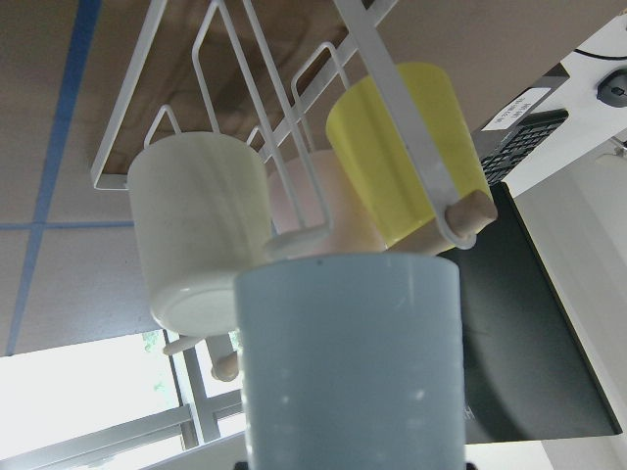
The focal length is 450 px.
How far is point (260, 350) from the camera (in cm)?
12.4
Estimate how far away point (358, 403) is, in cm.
11.1
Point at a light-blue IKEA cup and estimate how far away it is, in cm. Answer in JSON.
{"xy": [351, 337], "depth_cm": 11.3}
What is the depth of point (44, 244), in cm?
41.9
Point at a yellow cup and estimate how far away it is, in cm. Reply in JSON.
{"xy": [362, 134], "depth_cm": 23.0}
